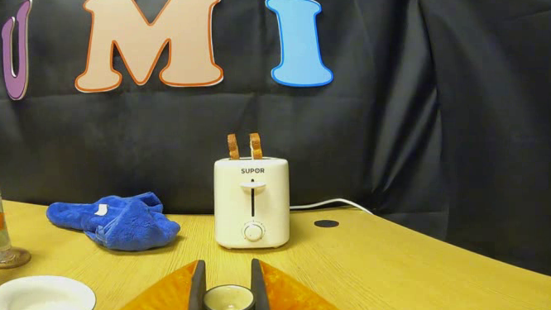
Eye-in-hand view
Along the camera's viewing axis, the surface at (327, 66) is 69 centimetres out.
The distance from the camera to the surface at (378, 145) comes out to 72 centimetres.
The surface at (53, 230) lies at a distance from the surface at (424, 2) of about 127 centimetres.
The range from the camera to the surface at (53, 230) is 41 centimetres.
Comparing the surface at (404, 248) with the surface at (357, 147), the nearer to the camera is the surface at (404, 248).
The range from the camera to the surface at (404, 112) is 68 centimetres.
